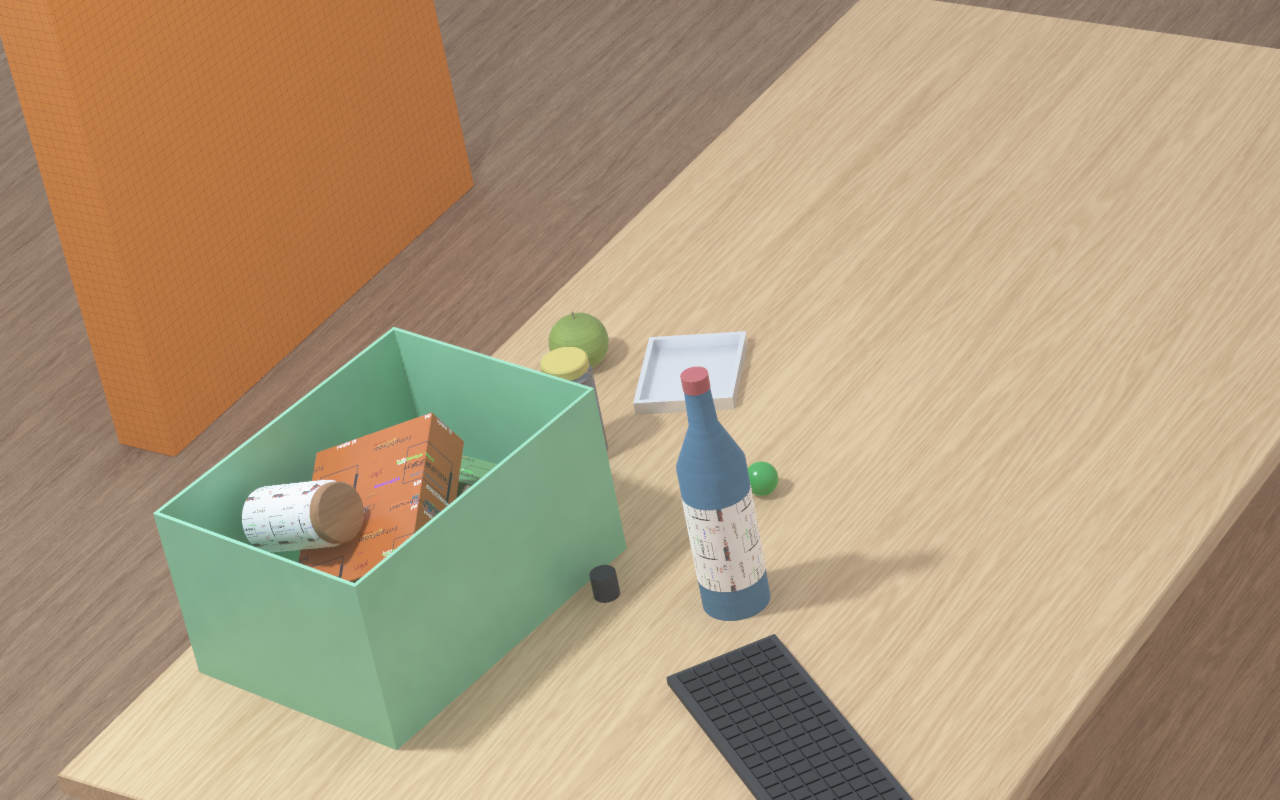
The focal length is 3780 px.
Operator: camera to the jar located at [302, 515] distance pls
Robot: 4.08 meters
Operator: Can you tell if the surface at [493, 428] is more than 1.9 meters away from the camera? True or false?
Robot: true
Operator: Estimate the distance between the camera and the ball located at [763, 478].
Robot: 4.30 meters
